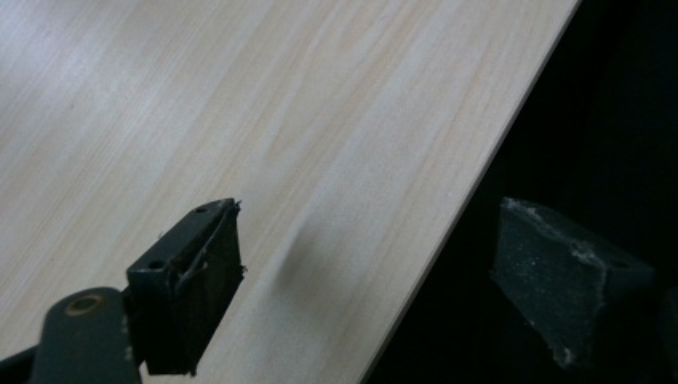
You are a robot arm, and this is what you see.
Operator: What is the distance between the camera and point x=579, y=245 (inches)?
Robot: 2.5 inches.
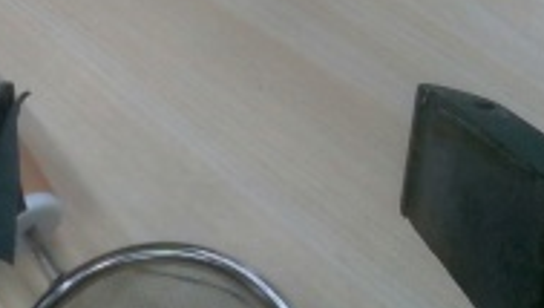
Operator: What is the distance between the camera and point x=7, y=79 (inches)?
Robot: 7.7 inches.
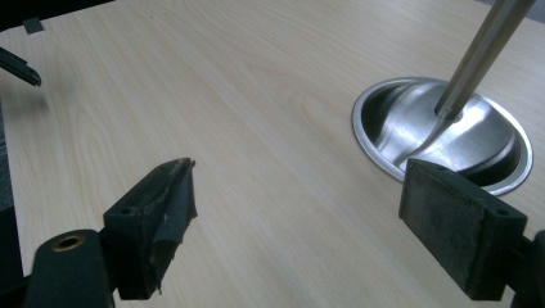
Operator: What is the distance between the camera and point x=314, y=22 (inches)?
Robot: 14.6 inches.
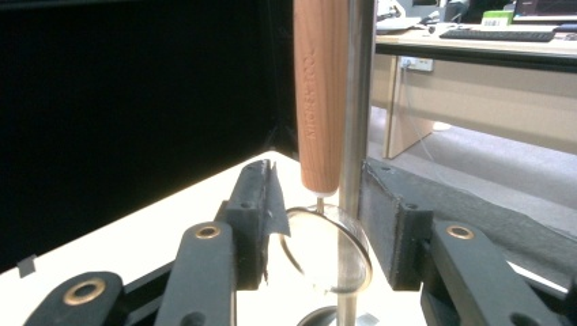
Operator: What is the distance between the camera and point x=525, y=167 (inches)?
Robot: 74.0 inches.
